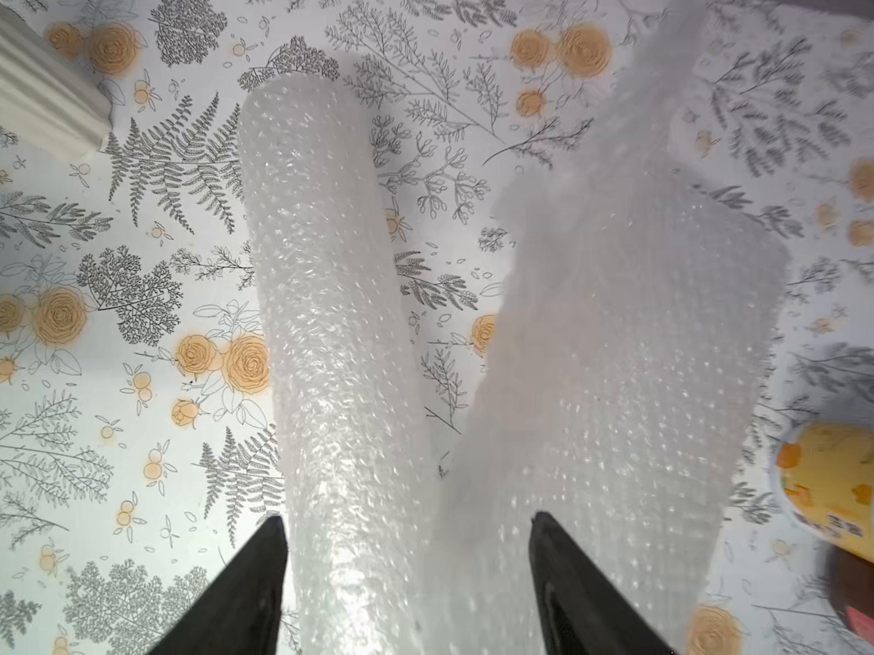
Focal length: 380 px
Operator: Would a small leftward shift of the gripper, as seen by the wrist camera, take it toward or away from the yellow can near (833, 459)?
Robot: away from
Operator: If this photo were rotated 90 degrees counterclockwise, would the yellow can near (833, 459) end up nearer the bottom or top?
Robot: top
